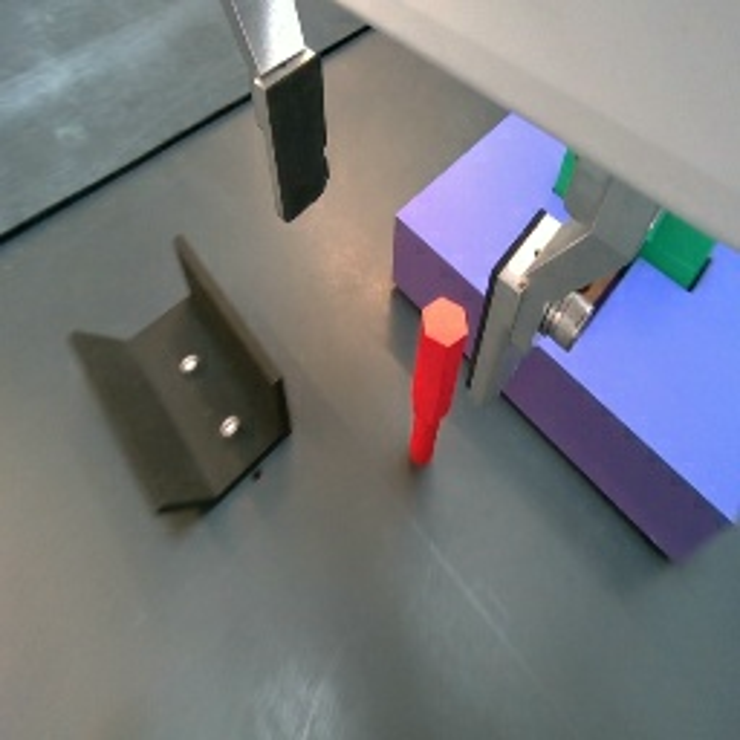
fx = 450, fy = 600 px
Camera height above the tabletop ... 26.2 cm.
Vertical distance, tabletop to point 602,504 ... 0.0 cm.
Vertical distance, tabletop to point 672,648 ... 0.0 cm.
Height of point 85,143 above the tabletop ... 2.2 cm.
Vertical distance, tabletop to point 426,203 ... 5.4 cm.
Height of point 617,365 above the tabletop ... 5.3 cm.
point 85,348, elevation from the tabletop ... 3.5 cm.
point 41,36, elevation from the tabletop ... 7.1 cm.
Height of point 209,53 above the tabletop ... 3.3 cm.
